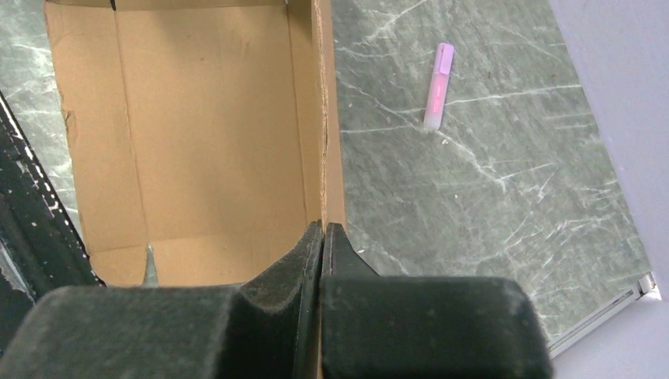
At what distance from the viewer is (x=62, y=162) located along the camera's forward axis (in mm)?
371

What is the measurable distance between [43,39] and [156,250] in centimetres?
25.9

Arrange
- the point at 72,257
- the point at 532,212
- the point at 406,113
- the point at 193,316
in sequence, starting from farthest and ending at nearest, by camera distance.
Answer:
the point at 532,212 → the point at 406,113 → the point at 72,257 → the point at 193,316

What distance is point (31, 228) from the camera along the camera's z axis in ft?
1.19

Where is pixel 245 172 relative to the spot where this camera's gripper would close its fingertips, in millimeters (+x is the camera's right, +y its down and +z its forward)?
(-103, -36, 245)

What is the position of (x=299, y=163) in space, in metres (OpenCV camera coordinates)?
(-0.048, -0.028, 0.398)

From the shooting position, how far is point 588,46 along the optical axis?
49.9 centimetres

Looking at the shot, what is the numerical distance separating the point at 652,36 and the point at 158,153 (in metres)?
0.62

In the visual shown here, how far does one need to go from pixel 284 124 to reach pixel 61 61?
0.810 ft

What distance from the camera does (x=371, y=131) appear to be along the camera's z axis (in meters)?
0.45

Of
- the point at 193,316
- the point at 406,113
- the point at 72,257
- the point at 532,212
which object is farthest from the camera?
the point at 532,212

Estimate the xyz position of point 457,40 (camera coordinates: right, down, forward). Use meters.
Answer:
(0.164, -0.207, 0.479)

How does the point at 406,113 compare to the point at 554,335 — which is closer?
the point at 406,113

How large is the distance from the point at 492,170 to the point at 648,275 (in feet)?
1.11

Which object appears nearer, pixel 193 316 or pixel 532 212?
pixel 193 316

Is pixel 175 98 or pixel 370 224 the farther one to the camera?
pixel 370 224

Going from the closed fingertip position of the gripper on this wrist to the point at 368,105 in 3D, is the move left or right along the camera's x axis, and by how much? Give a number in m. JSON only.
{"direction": "right", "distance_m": 0.042}

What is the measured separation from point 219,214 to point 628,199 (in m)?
0.62

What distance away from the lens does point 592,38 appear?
48.9 centimetres

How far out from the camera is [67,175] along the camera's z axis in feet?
1.22

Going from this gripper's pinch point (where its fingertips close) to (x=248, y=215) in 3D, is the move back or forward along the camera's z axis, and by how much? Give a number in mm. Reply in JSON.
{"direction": "forward", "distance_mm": 246}

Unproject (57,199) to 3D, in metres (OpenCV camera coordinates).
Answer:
(-0.309, 0.013, 0.369)

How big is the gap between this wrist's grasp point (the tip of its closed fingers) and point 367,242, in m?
0.30

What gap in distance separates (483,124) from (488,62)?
0.09 m

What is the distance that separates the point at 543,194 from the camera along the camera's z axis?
0.51 meters

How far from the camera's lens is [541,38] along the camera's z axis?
51.0 centimetres

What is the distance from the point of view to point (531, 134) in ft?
1.65
